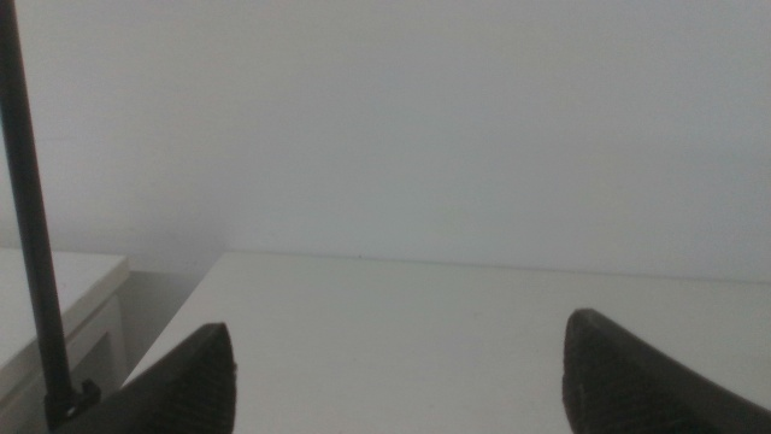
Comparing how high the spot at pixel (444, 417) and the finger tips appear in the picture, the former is lower.
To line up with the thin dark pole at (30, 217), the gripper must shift left.
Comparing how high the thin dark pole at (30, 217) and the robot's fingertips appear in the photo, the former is higher.
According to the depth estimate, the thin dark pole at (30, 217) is 39.1 centimeters from the camera.
